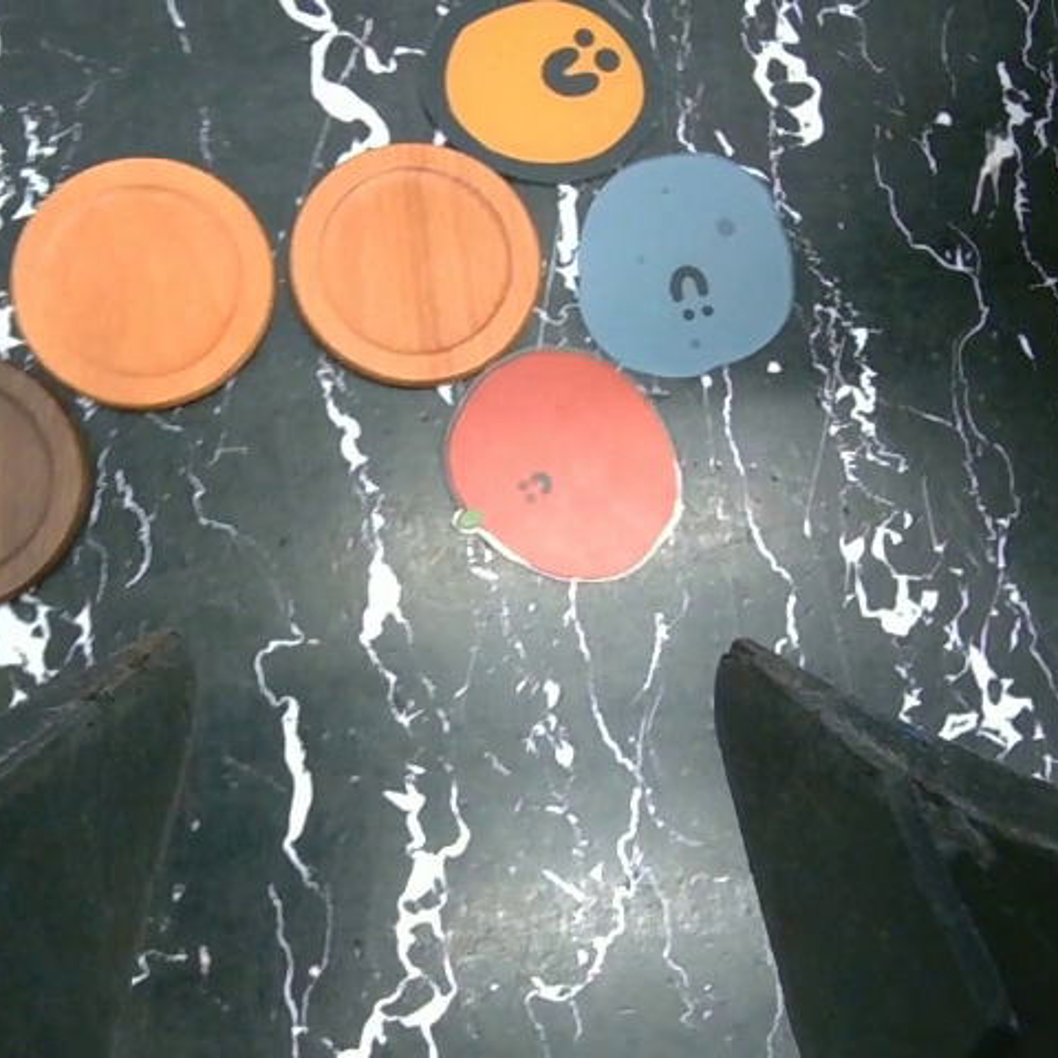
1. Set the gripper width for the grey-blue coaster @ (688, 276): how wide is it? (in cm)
8.1 centimeters
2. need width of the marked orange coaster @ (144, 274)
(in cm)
9.0 centimeters
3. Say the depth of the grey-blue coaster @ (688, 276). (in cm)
35.6 centimeters
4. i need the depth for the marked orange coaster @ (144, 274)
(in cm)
33.2 centimeters
